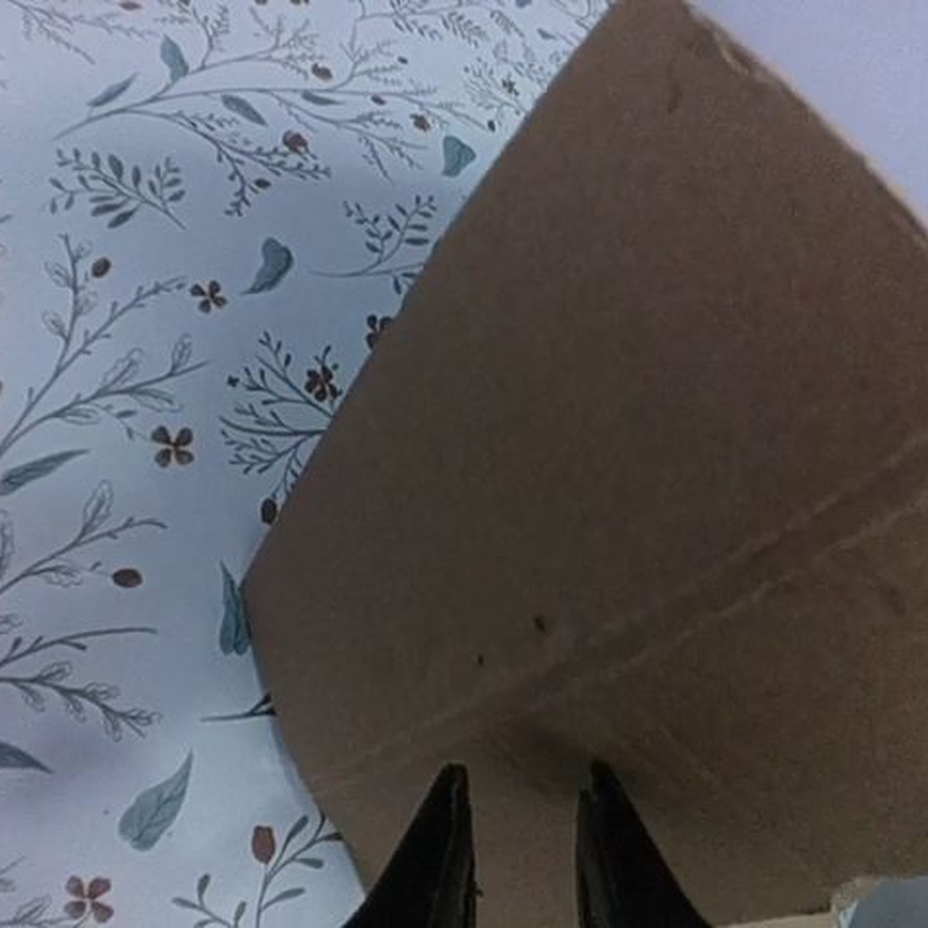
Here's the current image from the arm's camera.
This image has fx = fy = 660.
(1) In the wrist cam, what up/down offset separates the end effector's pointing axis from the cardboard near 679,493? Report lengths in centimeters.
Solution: 5.3 cm up in the wrist view.
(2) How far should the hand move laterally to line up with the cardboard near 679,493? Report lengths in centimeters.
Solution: About 1.7 cm right.
